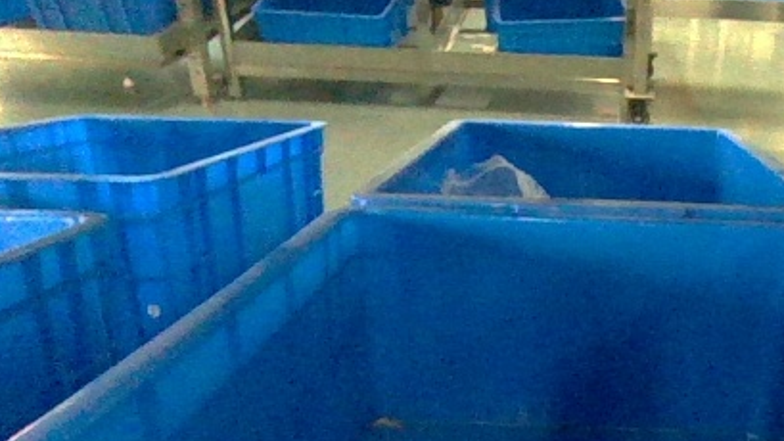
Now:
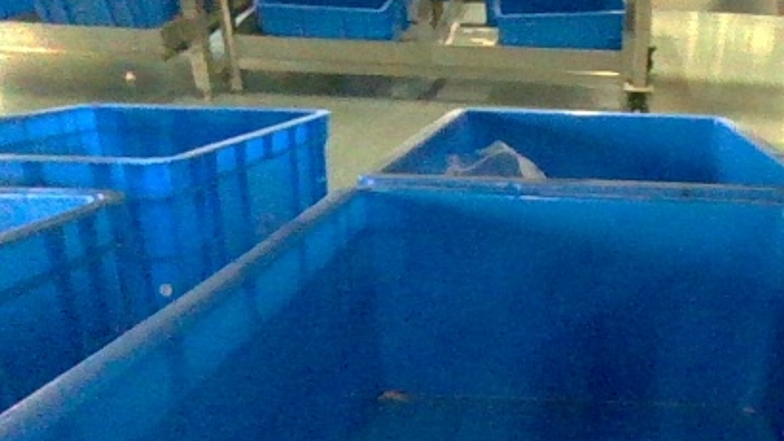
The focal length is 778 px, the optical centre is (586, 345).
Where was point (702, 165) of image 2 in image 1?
[705, 182]
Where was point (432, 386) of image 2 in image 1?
[427, 412]
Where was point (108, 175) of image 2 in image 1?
[93, 194]
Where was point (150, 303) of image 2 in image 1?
[138, 328]
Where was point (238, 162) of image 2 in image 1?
[230, 177]
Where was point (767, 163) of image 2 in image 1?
[772, 180]
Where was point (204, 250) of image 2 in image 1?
[193, 269]
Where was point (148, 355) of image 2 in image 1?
[117, 406]
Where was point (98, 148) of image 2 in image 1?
[89, 162]
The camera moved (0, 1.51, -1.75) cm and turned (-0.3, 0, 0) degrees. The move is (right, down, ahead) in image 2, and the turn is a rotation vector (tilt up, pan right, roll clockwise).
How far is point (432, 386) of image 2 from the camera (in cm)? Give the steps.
In image 1: (427, 412)
Lens distortion: small
Corrected for the turn = (427, 412) rotated by (0.3, 0, 0) degrees = (427, 408)
Parallax in y = 408 - 386 = 22 px
Pixels from centre = 408 - 345 = 63 px
Depth = (focal length · move down - pixels from centre · move ahead) / parallax = (778 · 1.51 - 63 · (-1.75)) / 22 = (1174.78 - (-110.25)) / 22 = 1285.03 / 22 = 58.4 cm
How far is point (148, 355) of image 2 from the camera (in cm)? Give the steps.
In image 1: (117, 406)
Lens distortion: small
Corrected for the turn = (117, 406) rotated by (0.3, 0, 0) degrees = (117, 402)
Parallax in y = 402 - 355 = 47 px
Pixels from centre = 402 - 345 = 57 px
Depth = (focal length · move down - pixels from centre · move ahead) / parallax = (778 · 1.51 - 57 · (-1.75)) / 47 = (1174.78 - (-99.75)) / 47 = 1274.53 / 47 = 27.1 cm
